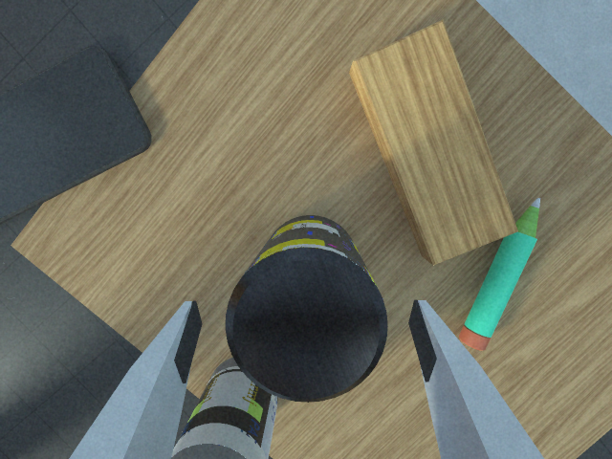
| far object the block at (433, 143) vs the can at (307, 314) | block |
| the surface at (478, 165) distance from viewpoint (meters) | 0.225 |
| the marker at (501, 280) / the block at (433, 143) distance (meters) | 0.104 |
